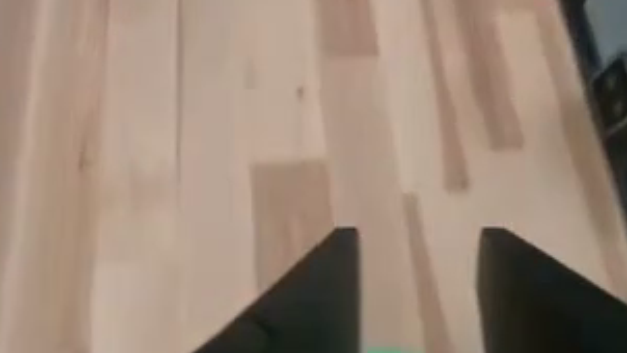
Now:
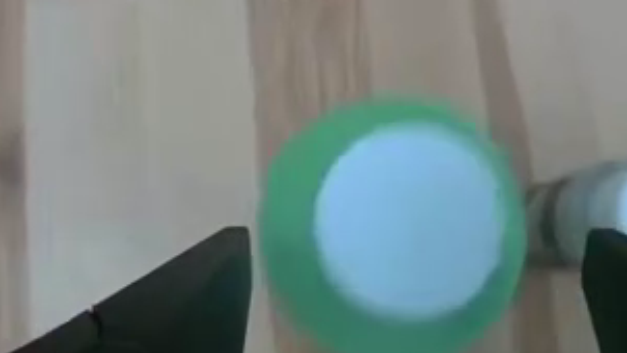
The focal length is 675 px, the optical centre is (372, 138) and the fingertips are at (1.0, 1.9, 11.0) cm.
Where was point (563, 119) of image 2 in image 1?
[476, 342]
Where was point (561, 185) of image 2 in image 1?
out of view
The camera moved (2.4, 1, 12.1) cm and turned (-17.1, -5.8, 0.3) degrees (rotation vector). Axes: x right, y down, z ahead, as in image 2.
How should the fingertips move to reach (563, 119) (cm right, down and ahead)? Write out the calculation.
In image 1: (476, 342)
Lens distortion: small, but the shift is too small to rely on once the turn is undone
Depth ≈ 26.8 cm
Right of the camera = (x - centre x) * depth / focal length = (563 - 372) * 26.8 / 675 = 7.6 cm
Down from the camera = (y - centre y) * depth / focal length = (119 - 138) * 26.8 / 675 = -0.8 cm
From the fingertips = (right, down, depth) - fingertips = (7.6, -0.8, 26.8) - (1.0, 1.9, 11.0) = (6.6, -2.7, 15.8) cm
Between the fingers? no
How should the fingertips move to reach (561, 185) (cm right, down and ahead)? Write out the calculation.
In image 1: out of view, so can't triangulate
Depth ≈ 20.5 cm
Right of the camera = (x - centre x) * depth / focal length = (561 - 372) * 20.5 / 675 = 5.7 cm
Down from the camera = (y - centre y) * depth / focal length = (185 - 138) * 20.5 / 675 = 1.4 cm
From the fingertips = (right, down, depth) - fingertips = (5.7, 1.4, 20.5) - (1.0, 1.9, 11.0) = (4.7, -0.5, 9.5) cm
Between the fingers? no
